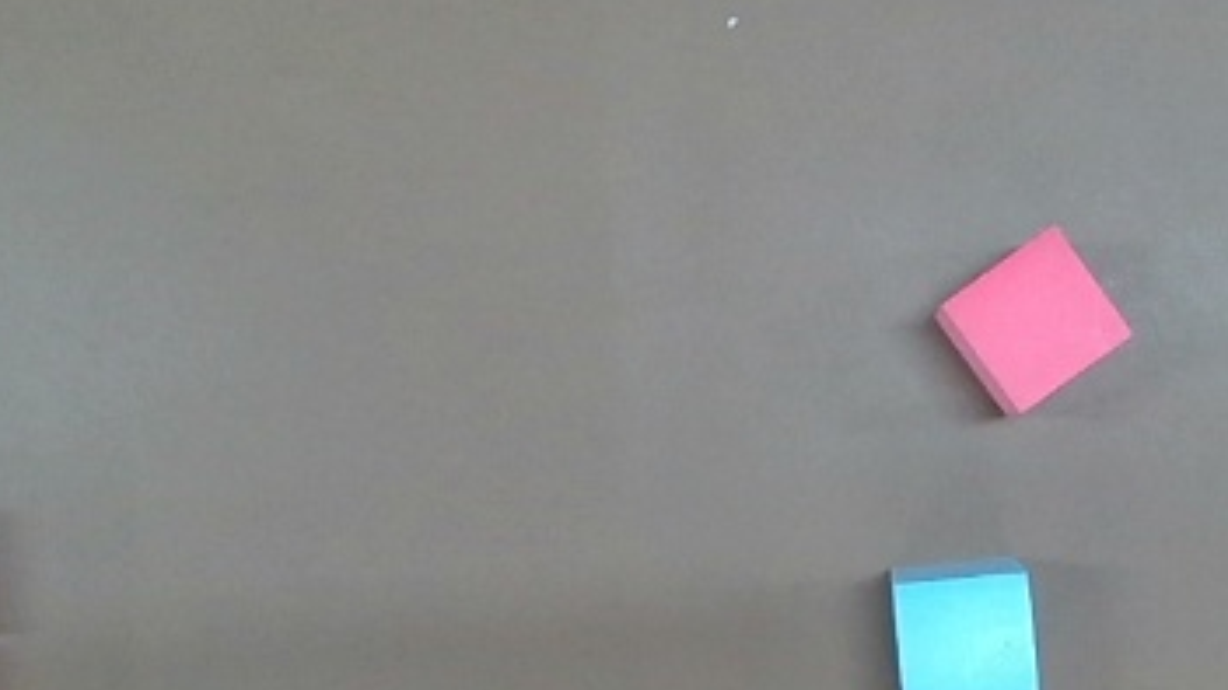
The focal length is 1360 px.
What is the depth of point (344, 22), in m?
0.644
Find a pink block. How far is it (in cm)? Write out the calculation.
Position in the image: (1030, 323)
Edge pixels: (973, 366), (1092, 280)
Apparent span = √((1092 - 973)² + (366 - 280)²) = 147 px
True span ≈ 6.3 cm
Depth = focal length · true span / apparent span = 1360 · 6.3 / 147 = 58.3 cm
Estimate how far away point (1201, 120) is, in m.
0.629
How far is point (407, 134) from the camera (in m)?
0.646
